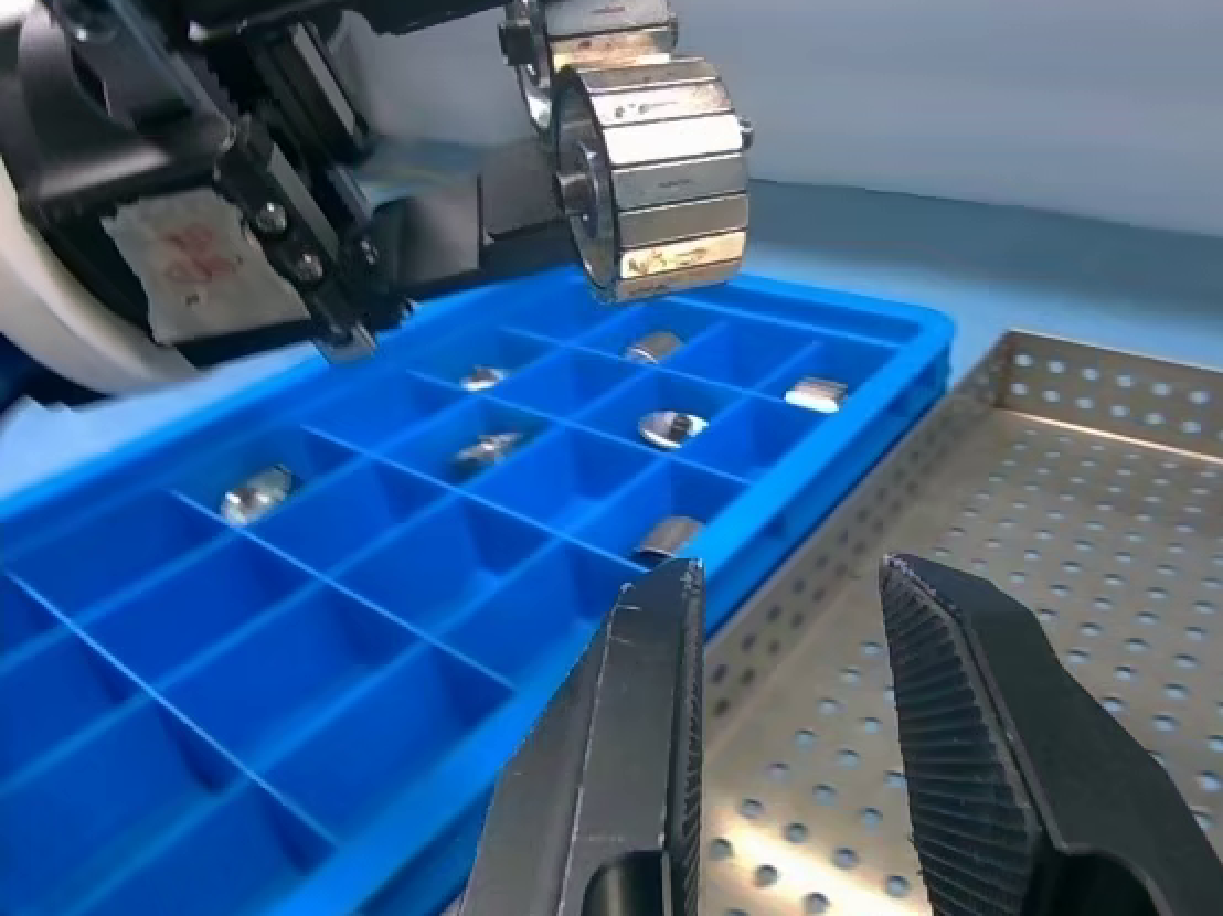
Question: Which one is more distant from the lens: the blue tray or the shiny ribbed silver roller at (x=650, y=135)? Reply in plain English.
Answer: I think the blue tray.

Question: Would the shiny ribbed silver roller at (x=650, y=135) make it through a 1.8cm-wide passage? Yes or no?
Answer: no

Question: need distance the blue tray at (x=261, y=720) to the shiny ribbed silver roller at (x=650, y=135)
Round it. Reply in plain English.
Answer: Roughly 24cm in a straight line.

